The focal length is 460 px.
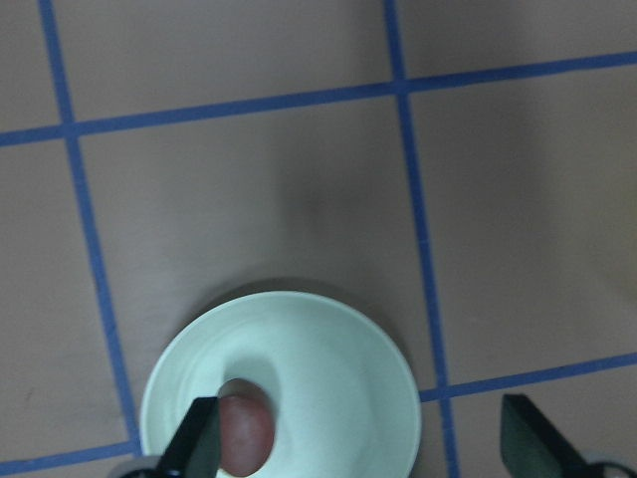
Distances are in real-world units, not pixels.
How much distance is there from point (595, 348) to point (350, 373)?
20.1 centimetres

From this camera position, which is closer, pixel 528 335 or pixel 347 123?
pixel 347 123

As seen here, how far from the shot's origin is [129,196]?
336mm

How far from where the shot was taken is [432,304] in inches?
14.15

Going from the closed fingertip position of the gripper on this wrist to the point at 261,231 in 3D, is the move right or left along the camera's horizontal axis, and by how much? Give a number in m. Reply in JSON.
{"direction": "left", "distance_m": 0.058}

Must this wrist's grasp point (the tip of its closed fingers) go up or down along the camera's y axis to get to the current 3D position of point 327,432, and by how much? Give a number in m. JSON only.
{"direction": "down", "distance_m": 0.094}

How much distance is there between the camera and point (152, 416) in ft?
1.09

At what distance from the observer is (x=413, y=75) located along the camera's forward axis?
0.34 m

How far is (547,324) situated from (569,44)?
217mm

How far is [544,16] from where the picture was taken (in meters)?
0.34

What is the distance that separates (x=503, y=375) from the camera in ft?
1.21

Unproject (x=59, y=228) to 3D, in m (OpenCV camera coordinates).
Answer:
(-0.192, -0.007, 0.335)

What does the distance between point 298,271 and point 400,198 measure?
0.10 meters

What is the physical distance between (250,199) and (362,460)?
222 mm

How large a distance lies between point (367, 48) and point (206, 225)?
0.18 meters

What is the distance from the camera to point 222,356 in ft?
1.15

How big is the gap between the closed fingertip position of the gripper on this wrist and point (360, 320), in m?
0.17

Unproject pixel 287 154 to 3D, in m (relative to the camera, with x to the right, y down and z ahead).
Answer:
(-0.026, -0.062, 0.341)

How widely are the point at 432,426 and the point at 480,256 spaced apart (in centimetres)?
14.2

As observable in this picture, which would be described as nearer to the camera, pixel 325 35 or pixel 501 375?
pixel 325 35

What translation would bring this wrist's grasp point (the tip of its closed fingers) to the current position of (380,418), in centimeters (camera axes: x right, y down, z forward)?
(3.4, 8.3, 20.1)

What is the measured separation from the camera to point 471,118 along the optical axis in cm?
34.8

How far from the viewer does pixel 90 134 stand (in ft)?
1.08

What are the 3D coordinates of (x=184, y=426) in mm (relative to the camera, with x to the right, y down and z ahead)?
(-38, 52, 127)
